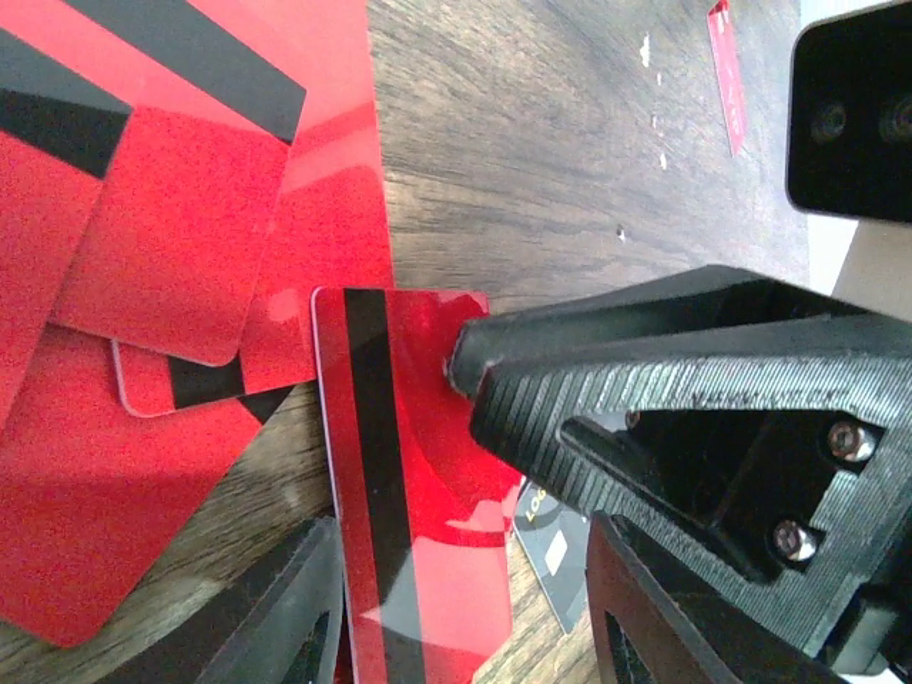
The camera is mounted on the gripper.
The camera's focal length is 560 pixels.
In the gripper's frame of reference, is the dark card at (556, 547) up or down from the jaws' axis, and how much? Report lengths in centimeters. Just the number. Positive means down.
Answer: 5.0
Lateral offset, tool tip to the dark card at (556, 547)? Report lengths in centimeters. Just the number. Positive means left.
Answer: -2.7
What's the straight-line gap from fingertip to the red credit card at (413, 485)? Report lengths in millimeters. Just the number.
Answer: 23
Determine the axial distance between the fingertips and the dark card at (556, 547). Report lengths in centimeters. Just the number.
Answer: 5.1
